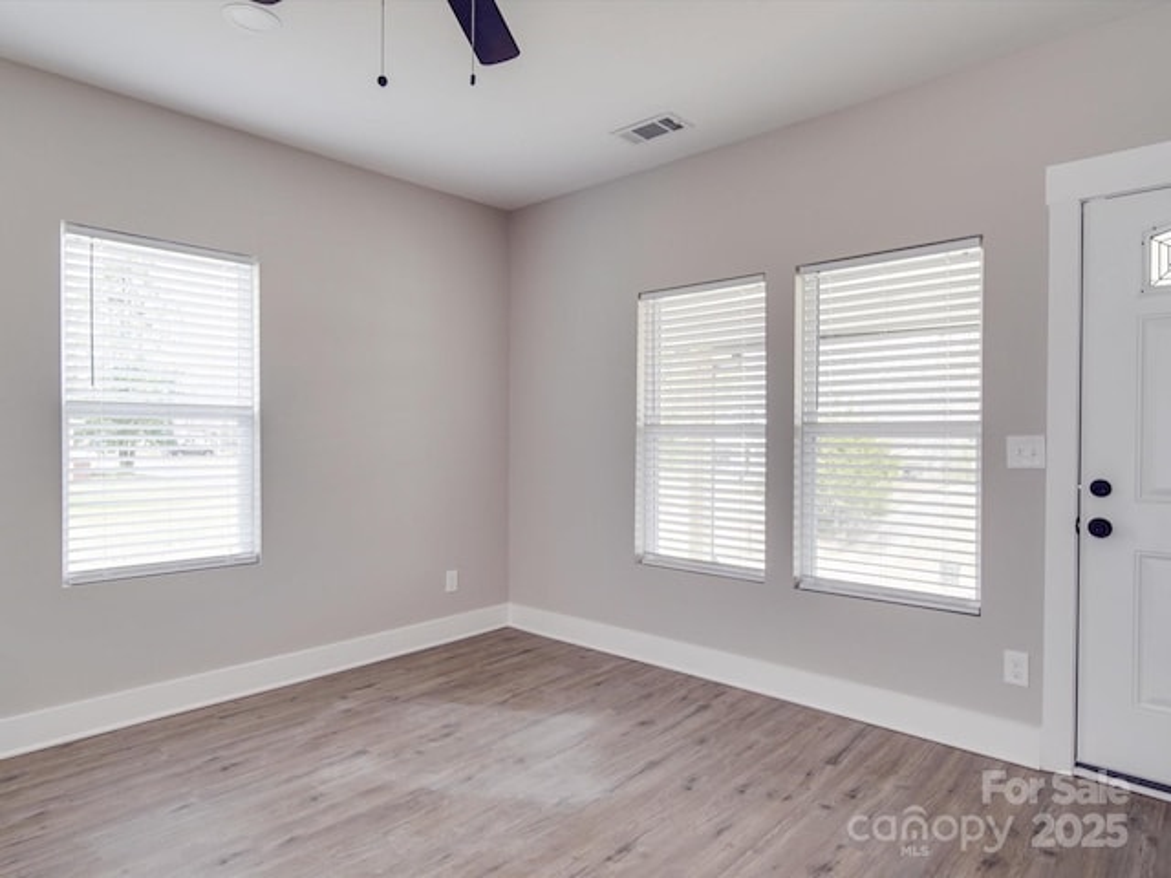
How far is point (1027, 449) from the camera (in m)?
2.814
